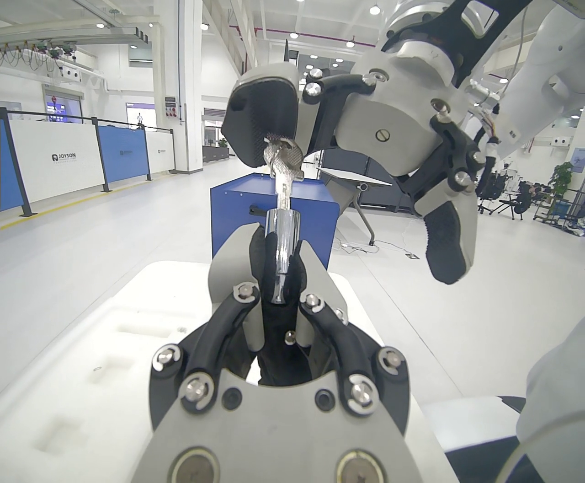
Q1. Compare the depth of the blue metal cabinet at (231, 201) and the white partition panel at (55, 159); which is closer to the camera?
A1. blue metal cabinet

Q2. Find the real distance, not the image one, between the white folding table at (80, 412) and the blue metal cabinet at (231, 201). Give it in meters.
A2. 0.570

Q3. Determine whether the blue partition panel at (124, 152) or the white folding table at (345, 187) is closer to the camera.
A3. white folding table

